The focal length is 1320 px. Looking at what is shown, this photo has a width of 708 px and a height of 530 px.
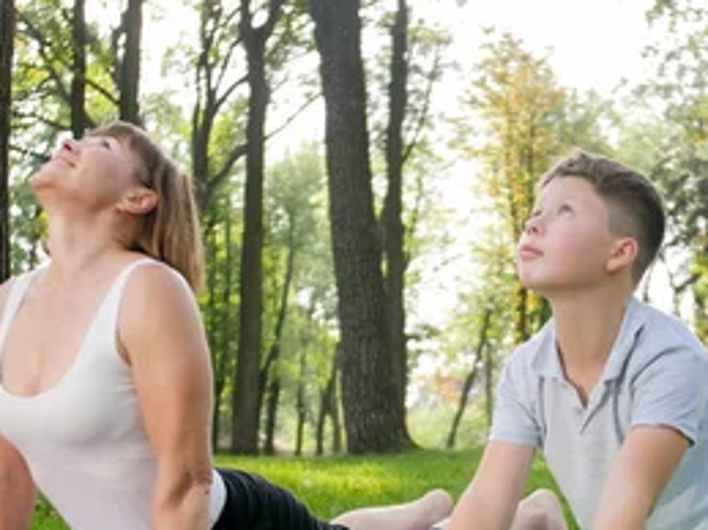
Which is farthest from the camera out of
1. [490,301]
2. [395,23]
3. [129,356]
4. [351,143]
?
[490,301]

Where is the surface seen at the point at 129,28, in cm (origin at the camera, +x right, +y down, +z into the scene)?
(-343, -365, 2127)

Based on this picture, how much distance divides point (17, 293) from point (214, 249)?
117ft

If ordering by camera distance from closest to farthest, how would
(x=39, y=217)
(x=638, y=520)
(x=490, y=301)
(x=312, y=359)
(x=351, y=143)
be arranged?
(x=638, y=520), (x=351, y=143), (x=39, y=217), (x=490, y=301), (x=312, y=359)

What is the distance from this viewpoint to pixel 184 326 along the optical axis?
144 inches

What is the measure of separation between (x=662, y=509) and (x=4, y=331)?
6.54 feet

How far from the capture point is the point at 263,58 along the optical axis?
82.0 ft

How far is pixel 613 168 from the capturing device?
3.63m

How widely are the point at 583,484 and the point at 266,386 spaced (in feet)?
129

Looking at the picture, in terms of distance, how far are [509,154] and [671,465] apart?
30.0 meters

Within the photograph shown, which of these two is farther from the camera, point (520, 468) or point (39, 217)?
point (39, 217)

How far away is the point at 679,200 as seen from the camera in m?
35.9

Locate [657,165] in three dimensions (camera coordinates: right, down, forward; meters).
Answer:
(8.53, -2.83, 36.75)

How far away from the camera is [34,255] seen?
110ft

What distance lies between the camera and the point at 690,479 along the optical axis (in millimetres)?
3677

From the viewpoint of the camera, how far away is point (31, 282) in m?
4.10

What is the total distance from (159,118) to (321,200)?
1129cm

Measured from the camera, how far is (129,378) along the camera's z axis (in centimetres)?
371

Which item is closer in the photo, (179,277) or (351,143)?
(179,277)

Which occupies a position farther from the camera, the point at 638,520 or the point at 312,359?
the point at 312,359

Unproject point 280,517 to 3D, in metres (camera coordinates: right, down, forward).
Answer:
(-0.23, 0.81, 4.23)

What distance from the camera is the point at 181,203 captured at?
13.4ft

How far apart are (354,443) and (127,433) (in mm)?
11061
